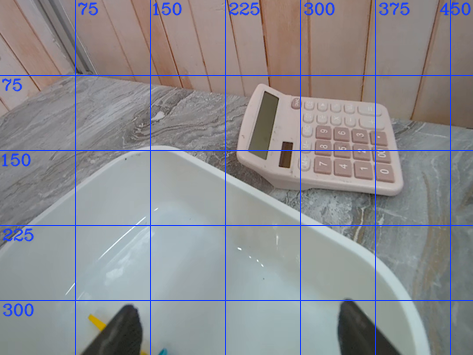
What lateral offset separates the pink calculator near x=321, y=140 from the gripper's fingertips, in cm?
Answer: About 8 cm to the right.
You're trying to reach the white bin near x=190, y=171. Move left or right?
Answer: Confirmed: left.
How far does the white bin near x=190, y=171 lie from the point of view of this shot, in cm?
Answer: Approximately 24 cm.
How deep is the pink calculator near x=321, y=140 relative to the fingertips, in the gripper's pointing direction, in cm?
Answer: Roughly 19 cm.
